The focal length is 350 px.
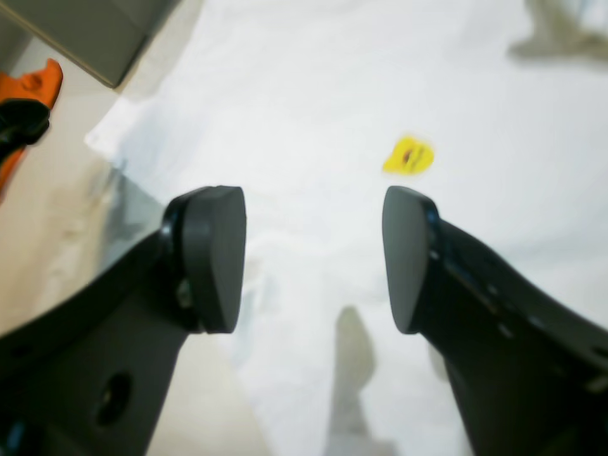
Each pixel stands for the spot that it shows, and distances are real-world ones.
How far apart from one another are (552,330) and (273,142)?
317 millimetres

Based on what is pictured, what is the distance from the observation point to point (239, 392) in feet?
0.881

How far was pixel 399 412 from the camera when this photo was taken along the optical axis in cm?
20.6

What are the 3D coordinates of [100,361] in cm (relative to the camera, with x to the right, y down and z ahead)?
(-3.5, 2.3, 6.3)

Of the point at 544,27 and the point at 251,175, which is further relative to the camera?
the point at 251,175

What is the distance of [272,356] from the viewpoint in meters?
0.264

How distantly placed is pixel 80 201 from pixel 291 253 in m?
0.368

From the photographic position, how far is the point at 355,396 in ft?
0.730

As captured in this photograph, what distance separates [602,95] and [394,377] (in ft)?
0.730

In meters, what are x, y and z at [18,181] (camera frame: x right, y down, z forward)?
(-0.494, -0.081, 0.637)

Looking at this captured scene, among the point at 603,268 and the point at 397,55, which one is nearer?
the point at 603,268

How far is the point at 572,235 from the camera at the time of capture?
0.188m

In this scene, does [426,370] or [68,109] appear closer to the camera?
[426,370]

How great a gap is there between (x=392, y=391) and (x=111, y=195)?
41.9 centimetres

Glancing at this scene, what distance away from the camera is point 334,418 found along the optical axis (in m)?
0.224

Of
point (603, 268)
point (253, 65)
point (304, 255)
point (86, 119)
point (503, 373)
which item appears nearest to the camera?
point (503, 373)

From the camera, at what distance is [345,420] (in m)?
0.220

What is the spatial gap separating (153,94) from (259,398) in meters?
0.430

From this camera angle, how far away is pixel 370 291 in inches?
9.51

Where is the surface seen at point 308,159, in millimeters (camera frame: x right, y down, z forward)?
(5, -62, 315)

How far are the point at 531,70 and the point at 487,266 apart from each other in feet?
0.787

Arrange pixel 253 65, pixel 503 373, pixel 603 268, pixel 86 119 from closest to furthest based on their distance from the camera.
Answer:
1. pixel 503 373
2. pixel 603 268
3. pixel 253 65
4. pixel 86 119

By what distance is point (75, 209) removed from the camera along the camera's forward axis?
0.500 meters
